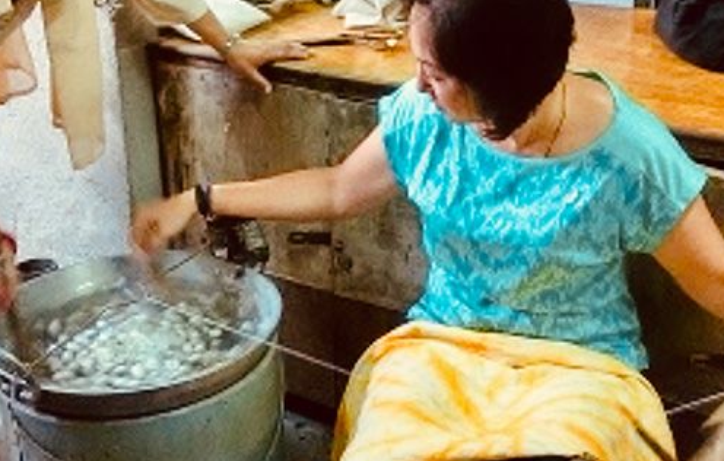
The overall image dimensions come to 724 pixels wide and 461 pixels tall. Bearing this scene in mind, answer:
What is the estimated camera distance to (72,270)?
248 centimetres

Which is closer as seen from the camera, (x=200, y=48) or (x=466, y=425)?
(x=466, y=425)

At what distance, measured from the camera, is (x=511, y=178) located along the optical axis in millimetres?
2173

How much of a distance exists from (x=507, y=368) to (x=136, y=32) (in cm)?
143

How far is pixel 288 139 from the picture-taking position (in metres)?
2.97

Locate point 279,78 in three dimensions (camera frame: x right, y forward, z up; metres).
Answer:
(-0.20, 2.92, 0.37)

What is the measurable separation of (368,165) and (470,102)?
0.47 metres

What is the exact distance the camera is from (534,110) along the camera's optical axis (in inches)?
78.9

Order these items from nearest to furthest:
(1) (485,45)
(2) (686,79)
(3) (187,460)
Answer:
(1) (485,45), (3) (187,460), (2) (686,79)

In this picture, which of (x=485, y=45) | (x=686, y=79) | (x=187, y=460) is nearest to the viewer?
(x=485, y=45)

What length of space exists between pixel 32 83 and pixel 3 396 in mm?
1080

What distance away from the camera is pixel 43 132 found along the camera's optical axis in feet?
10.9

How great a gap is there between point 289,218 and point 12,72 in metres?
0.99

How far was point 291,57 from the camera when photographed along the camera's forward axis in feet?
9.52

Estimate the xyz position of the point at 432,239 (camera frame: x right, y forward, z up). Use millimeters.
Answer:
(136, 2323, -18)

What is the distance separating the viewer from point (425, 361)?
7.12ft

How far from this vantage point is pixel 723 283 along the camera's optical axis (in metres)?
2.14

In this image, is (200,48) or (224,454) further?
(200,48)

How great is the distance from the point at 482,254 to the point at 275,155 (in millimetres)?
911

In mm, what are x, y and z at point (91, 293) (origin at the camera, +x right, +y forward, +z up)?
(-559, 2515, -131)

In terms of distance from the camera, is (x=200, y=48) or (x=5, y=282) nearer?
(x=5, y=282)

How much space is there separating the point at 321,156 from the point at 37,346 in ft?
2.81

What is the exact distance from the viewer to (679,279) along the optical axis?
86.3 inches
